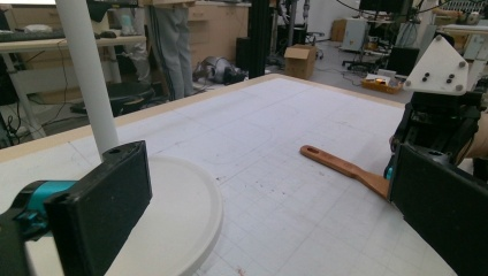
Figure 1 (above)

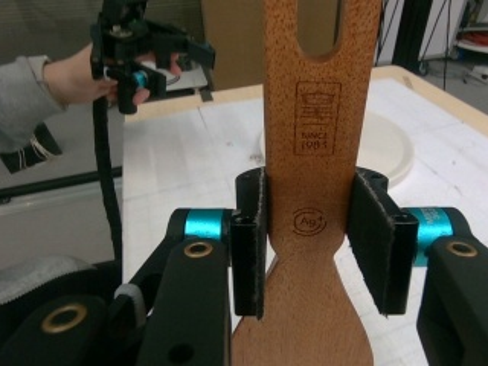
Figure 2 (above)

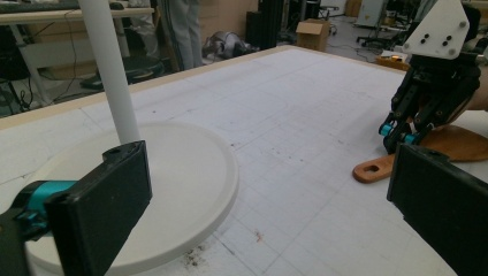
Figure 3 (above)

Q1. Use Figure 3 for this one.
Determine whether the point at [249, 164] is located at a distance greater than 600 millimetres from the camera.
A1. No

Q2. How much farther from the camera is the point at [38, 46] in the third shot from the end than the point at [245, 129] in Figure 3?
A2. 899 millimetres

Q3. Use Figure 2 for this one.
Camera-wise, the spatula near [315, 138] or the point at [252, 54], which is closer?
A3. The spatula near [315, 138]

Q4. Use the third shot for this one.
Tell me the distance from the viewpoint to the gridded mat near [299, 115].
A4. 399 millimetres

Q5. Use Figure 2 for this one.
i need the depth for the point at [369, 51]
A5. 78 millimetres

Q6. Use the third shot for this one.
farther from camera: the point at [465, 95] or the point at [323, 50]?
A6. The point at [323, 50]

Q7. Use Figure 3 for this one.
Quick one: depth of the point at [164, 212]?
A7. 214 millimetres

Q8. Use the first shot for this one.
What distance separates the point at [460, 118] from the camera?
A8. 263 millimetres

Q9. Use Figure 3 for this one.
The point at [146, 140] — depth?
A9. 305 millimetres

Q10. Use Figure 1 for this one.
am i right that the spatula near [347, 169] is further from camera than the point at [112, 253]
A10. Yes

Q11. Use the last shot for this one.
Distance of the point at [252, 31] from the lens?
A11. 3139 millimetres

